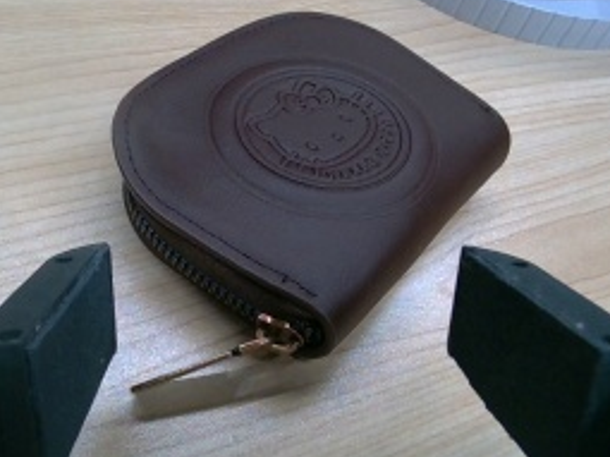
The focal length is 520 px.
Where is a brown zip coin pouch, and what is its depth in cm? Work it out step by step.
Position in the image: (307, 147)
Endpoints: (185, 58), (412, 260)
Size in pixels = sqrt((412 - 185)**2 + (260 - 58)**2) = 304 px
True size ~ 8.6 cm
Depth = focal length * true size / size in pixels = 520 * 8.6 / 304 = 14.7 cm
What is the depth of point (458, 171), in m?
0.14
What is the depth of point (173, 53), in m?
0.20
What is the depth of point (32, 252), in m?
0.14
